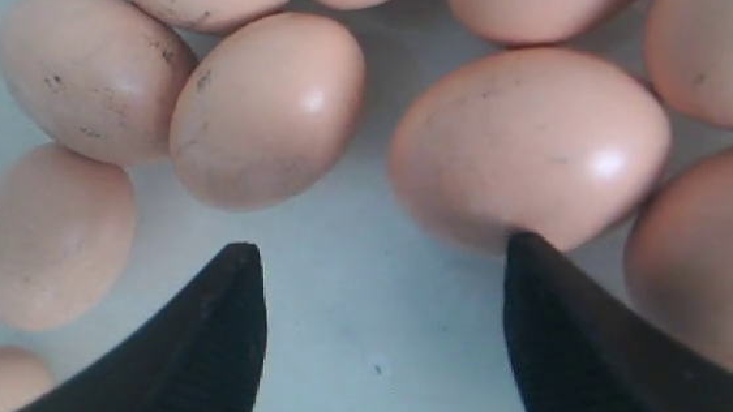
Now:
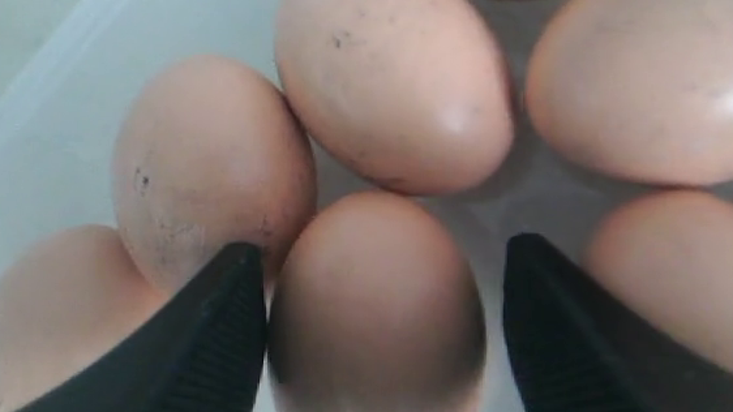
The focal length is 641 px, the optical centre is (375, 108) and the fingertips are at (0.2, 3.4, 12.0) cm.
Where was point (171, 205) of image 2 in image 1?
[84, 97]
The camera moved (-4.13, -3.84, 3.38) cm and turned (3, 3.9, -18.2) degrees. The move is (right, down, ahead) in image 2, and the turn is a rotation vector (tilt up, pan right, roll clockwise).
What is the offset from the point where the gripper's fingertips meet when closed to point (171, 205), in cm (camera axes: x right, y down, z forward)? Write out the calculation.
In image 1: (84, 97)
Lens distortion: small
Corrected for the turn = (84, 97) rotated by (-3, -3.9, 18.2) degrees = (45, 30)
Disparity in y = 30 − 205 = -175 px
Pixels from centre = 30 − 108 = -78 px
Depth = (focal length × move down − pixels from centre × move ahead) ÷ disparity = (641 × (-3.84) − (-78) × 3.38) ÷ (-175) = (-2461.44 − (-263.64)) ÷ (-175) = -2197.8 ÷ (-175) = 12.6 cm
Right of the camera = (x − centre x) × depth ÷ focal length = (171 − 375) × 12.6 ÷ 641 = -4.0 cm
Down from the camera = (y − centre y) × depth ÷ focal length = (205 − 108) × 12.6 ÷ 641 = 1.9 cm
Offset = (right, down, depth) − fingertips = (-4.0, 1.9, 12.6) − (0.2, 3.4, 12.0) = (-4.2, -1.5, 0.6) cm
Between the fingers? maybe
